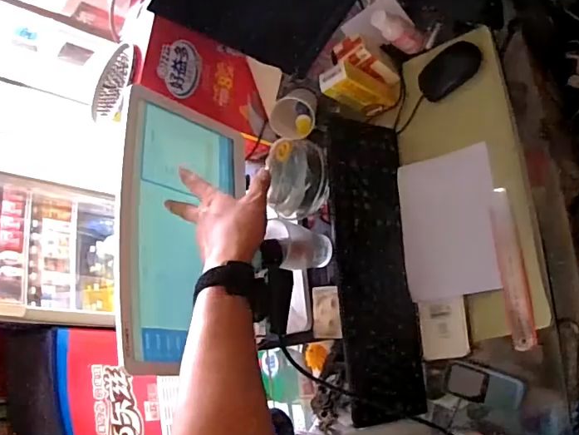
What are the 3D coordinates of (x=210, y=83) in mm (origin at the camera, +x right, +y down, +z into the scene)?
(-138, -220, 832)

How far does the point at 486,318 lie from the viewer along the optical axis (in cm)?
65.3

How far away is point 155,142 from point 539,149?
26.25 inches

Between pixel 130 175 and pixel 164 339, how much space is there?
0.208 m

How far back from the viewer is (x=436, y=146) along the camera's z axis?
756 millimetres

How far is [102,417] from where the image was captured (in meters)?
2.022

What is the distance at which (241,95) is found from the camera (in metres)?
0.874

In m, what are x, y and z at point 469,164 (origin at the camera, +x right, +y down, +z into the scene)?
(0.257, -0.077, 0.699)

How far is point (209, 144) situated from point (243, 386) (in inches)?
17.37

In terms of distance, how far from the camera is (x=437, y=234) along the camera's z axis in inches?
28.27

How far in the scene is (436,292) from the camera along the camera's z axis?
708 millimetres

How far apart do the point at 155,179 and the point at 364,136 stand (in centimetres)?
32.7

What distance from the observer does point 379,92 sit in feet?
2.676

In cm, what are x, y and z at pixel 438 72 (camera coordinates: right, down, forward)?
(22.9, -22.9, 75.8)

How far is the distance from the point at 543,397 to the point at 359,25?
68.4 cm

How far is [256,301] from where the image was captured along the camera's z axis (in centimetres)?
50.5

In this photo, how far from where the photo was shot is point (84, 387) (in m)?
2.042
